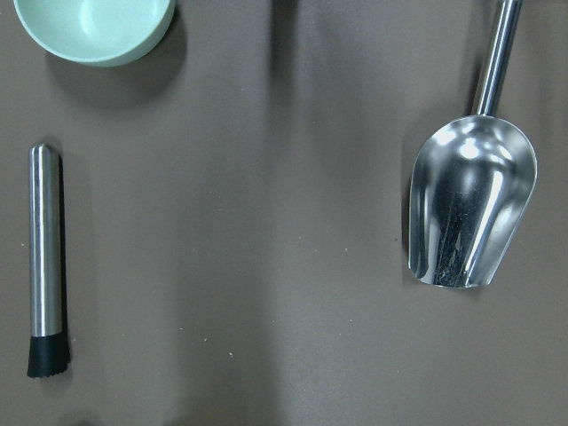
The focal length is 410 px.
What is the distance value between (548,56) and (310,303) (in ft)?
1.006

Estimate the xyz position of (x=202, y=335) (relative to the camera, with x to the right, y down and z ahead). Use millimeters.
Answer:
(-75, 113, 376)

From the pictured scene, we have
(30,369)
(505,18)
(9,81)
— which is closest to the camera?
(505,18)

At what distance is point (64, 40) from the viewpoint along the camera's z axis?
356 mm

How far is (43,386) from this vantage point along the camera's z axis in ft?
1.253

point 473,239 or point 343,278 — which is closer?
point 473,239

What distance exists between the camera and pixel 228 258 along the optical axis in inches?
14.80

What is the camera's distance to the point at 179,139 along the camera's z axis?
380 mm

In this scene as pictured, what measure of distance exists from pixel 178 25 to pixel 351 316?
12.29 inches

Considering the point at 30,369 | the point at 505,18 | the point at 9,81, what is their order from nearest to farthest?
1. the point at 505,18
2. the point at 30,369
3. the point at 9,81

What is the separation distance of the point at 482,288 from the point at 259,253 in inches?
7.90

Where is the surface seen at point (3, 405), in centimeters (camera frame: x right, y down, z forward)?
(-26.5, 18.2, 38.4)

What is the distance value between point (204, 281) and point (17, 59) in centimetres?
27.8

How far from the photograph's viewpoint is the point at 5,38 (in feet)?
1.283

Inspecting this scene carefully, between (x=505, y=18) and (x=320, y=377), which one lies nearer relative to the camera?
(x=505, y=18)

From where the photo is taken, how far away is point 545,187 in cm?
36.3

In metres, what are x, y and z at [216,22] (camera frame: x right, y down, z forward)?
(-0.063, -0.176, 0.381)

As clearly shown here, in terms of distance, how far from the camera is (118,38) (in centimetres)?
37.9

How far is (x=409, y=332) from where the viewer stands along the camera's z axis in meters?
0.366

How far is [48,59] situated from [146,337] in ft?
0.915

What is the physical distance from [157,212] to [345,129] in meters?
0.189

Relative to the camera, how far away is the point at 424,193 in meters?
0.339

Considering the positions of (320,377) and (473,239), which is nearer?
(473,239)
